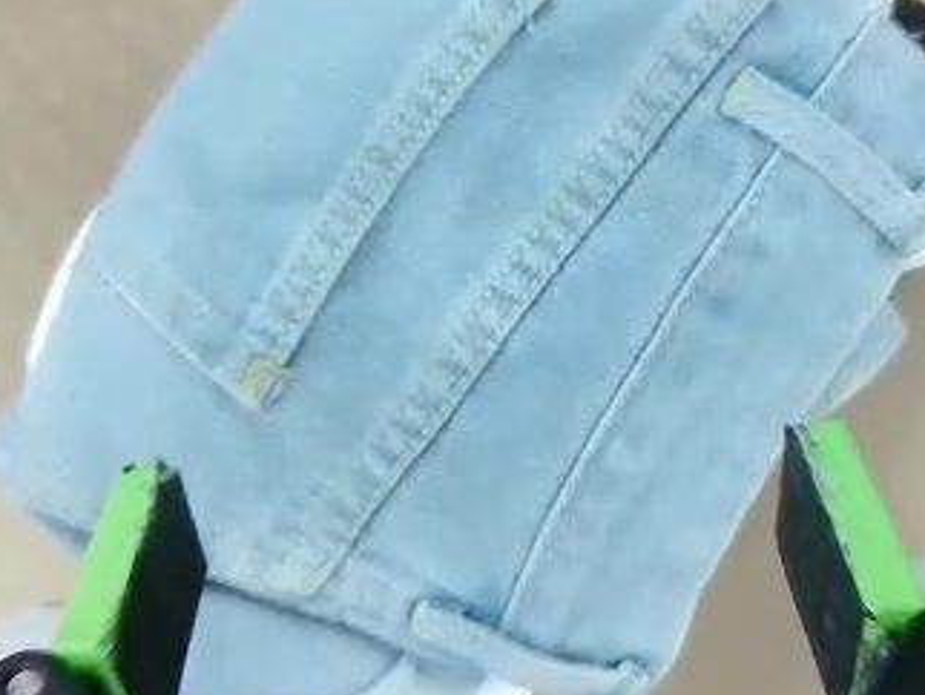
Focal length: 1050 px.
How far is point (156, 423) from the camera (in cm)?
23.1
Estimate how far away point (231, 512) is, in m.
0.234
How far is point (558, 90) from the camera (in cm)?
23.8
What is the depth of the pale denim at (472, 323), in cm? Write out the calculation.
Physical size ~ 17.6 cm
Edges: (183, 72), (727, 545)
Size in pixels = sqrt((727 - 183)**2 + (545 - 72)**2) = 721 px
Distance = focal length * physical size / size in pixels = 1050 * 17.6 / 721 = 25.6 cm
